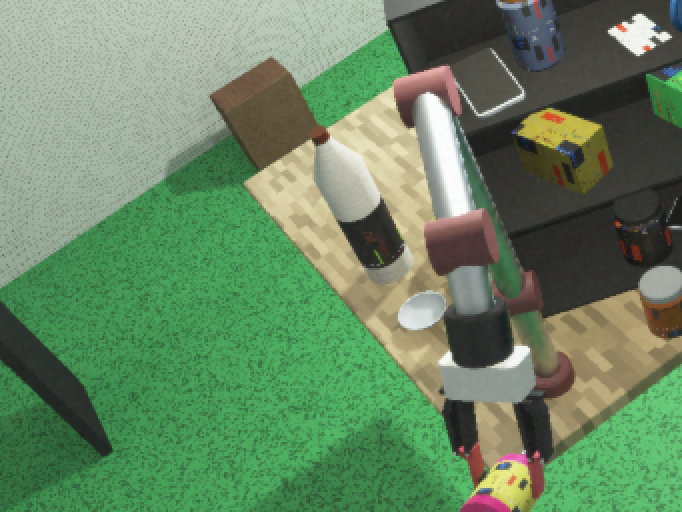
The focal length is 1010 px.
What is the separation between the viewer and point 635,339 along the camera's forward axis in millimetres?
1496

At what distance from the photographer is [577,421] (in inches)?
56.39

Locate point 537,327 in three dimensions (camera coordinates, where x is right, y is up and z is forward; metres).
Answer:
(0.276, -0.098, 1.403)

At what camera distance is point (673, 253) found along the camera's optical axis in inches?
62.32

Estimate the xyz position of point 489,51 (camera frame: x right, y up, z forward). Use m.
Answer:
(0.216, 0.296, 1.484)

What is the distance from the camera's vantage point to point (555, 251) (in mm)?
1700

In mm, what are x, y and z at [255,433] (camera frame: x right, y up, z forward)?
(-238, -496, 2864)

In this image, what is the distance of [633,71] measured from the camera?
132.8cm

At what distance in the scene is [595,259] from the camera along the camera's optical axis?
164.6cm

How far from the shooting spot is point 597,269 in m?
1.628

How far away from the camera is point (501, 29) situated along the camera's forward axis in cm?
150.8

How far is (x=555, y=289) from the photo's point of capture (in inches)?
64.38
